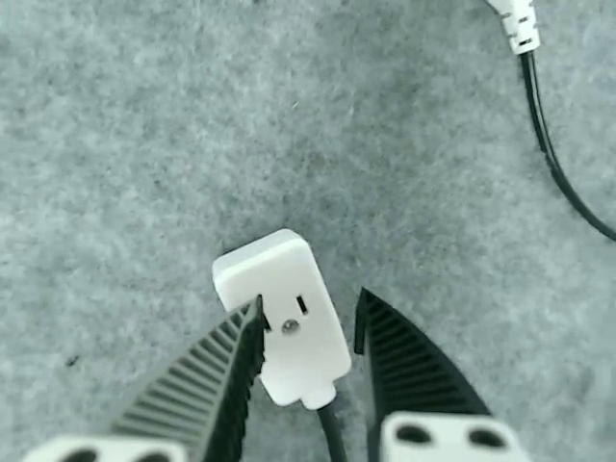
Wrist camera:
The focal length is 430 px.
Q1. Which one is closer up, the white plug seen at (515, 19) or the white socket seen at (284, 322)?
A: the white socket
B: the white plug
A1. A

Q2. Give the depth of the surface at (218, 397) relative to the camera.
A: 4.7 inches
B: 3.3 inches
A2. B

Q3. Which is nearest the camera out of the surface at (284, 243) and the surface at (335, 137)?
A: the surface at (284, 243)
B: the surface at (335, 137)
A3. A

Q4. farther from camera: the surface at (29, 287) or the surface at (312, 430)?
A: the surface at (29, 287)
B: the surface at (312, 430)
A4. B

